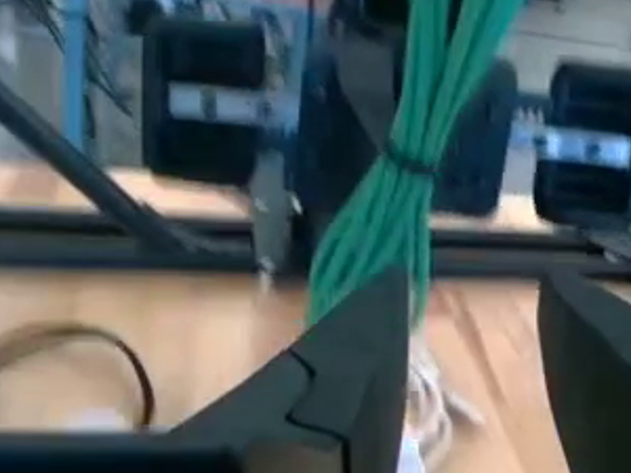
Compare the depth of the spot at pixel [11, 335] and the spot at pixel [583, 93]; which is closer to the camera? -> The spot at pixel [583, 93].
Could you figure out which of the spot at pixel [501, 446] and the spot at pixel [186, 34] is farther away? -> The spot at pixel [501, 446].
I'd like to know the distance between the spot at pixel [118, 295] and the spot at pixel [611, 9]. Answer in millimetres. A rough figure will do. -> 4728 mm.
